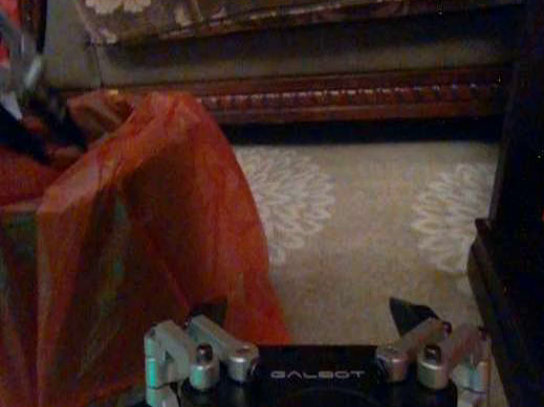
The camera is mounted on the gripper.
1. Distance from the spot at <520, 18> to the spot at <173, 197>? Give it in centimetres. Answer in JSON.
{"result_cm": 77.0}
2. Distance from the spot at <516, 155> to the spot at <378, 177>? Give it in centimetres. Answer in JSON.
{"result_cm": 35.7}
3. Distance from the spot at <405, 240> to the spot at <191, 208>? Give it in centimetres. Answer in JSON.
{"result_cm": 43.1}
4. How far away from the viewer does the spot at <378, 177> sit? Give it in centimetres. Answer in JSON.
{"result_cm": 77.2}
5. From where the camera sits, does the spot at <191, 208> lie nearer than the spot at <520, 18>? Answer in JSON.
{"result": true}
